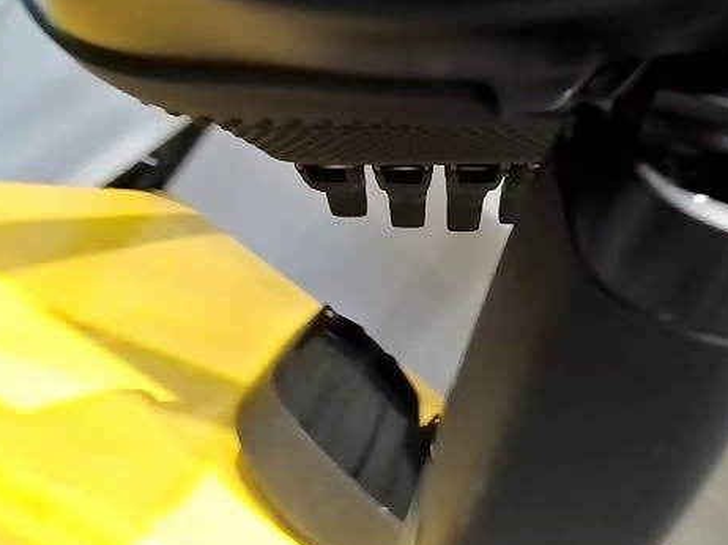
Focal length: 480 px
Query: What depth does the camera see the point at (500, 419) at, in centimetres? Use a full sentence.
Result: In camera coordinates, the point at (500, 419) has a depth of 7.3 centimetres.
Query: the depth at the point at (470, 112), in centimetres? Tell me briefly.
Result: The point at (470, 112) sits 6.0 centimetres from the camera.
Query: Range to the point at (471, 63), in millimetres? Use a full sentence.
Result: The camera is separated from the point at (471, 63) by 53 millimetres.
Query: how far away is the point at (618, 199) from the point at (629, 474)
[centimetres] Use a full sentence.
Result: In the real scene, the point at (629, 474) and the point at (618, 199) are separated by 4.1 centimetres, point to point.
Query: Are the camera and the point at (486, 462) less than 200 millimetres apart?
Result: yep
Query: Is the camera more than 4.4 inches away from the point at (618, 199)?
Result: nope
